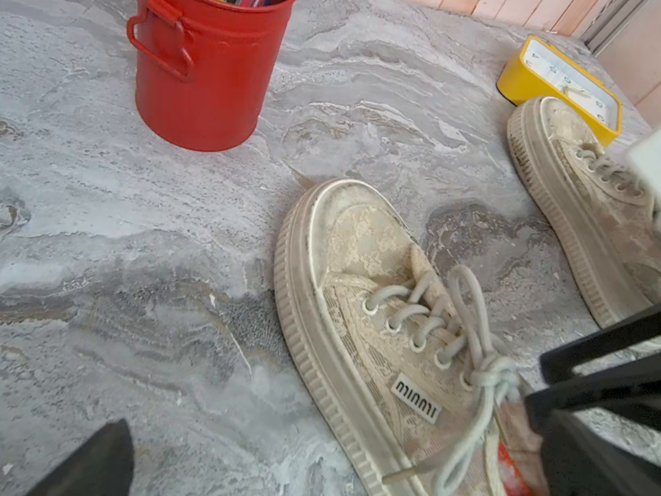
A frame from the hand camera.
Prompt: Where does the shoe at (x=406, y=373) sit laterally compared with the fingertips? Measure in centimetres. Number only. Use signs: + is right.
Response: 3.4

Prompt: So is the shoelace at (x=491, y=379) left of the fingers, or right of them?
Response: right

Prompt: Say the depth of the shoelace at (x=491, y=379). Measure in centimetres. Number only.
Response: 18.3

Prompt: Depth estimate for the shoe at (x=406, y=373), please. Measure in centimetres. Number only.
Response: 21.2

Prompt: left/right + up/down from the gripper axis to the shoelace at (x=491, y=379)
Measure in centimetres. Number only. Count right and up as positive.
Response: 6.6, -6.1

